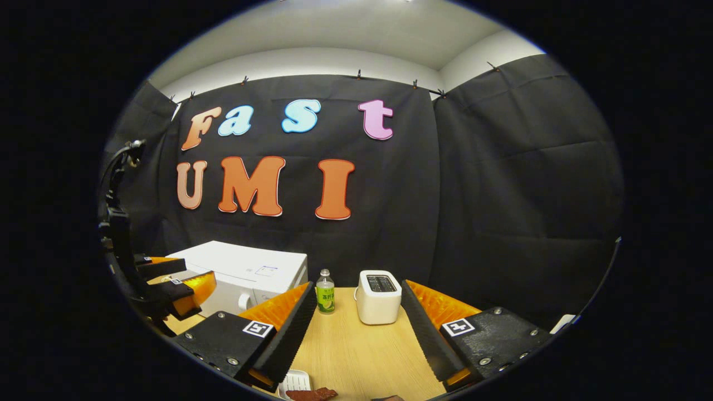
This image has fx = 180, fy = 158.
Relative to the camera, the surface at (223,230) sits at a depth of 68 centimeters.
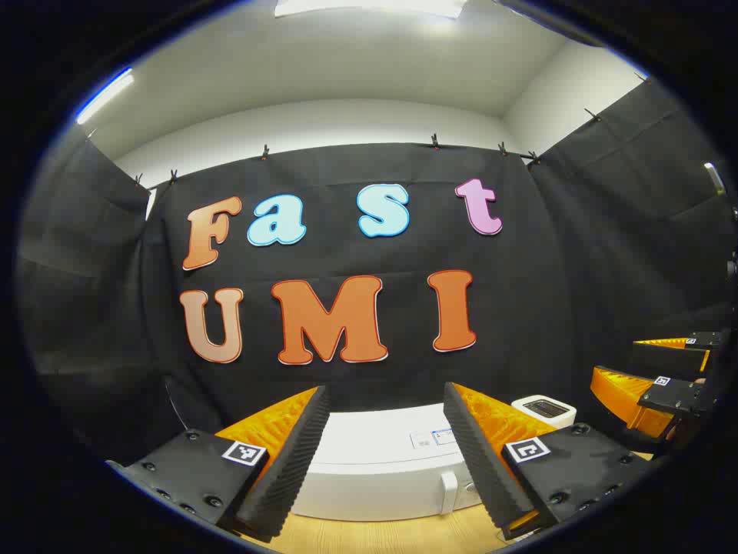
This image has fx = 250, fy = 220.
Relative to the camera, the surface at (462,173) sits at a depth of 88 centimeters.
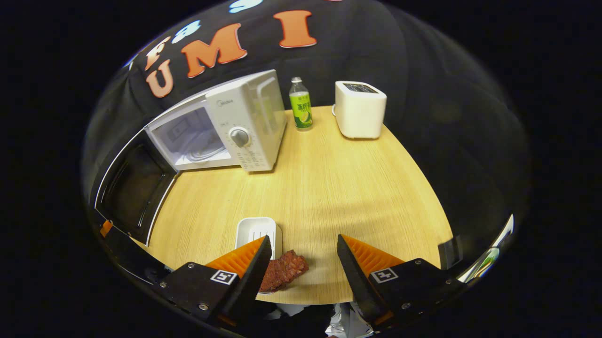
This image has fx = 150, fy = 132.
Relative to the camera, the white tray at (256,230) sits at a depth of 25 centimeters.
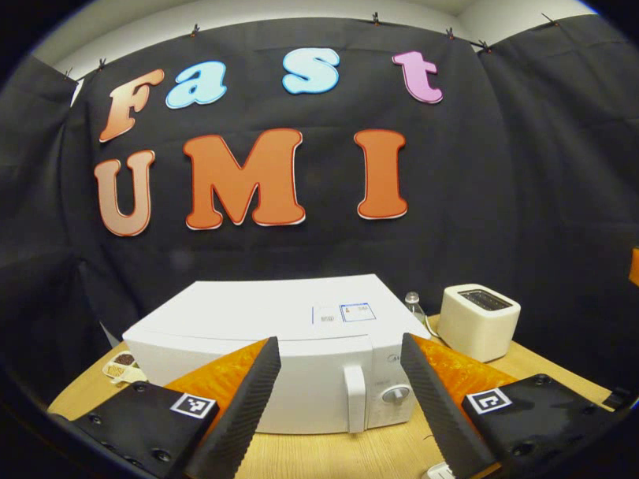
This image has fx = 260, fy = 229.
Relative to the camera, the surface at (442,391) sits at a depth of 8 centimeters.
